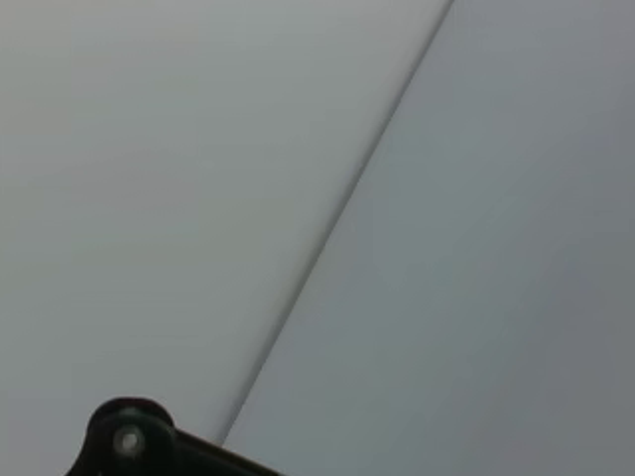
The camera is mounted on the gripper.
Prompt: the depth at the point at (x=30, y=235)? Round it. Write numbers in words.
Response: Seventy-eight centimetres

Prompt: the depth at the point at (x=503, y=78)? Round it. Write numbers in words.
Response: Eighty-nine centimetres

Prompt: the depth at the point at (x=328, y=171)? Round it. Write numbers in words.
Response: Ninety-two centimetres

